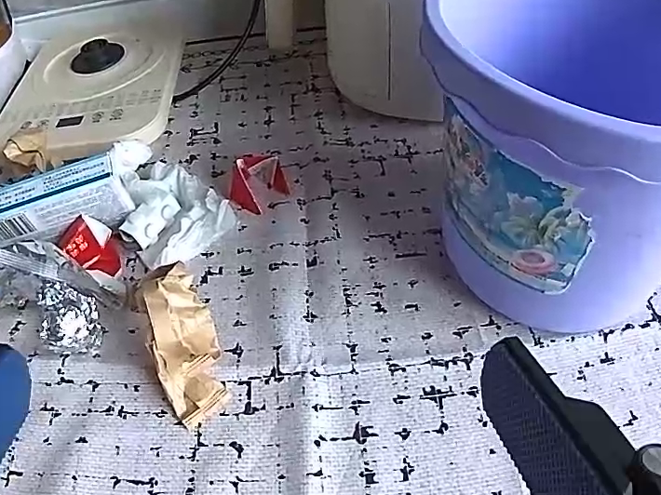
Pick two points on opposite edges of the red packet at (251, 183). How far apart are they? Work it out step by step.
True size ≈ 4.6 cm
Endpoints: (228, 197), (281, 167)
Apparent size = √((281 − 228)² + (197 − 167)²) = 61 px
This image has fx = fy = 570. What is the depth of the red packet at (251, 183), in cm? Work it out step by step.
Distance from the camera = focal length × true size / apparent size = 570 × 4.6 / 61 = 43.0 cm
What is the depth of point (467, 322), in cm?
31.5
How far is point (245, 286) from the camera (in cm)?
36.1
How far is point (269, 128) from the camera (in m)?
0.48
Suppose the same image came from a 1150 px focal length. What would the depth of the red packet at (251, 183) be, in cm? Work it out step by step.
Distance from the camera = focal length × true size / apparent size = 1150 × 4.6 / 61 = 86.7 cm
